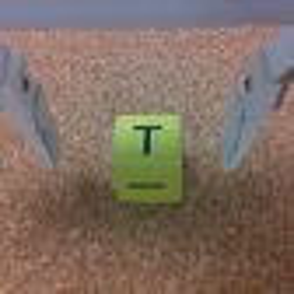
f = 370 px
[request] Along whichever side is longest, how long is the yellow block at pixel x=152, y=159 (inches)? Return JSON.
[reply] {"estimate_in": 1.7}
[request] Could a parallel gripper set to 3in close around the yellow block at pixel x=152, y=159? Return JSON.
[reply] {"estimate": true}
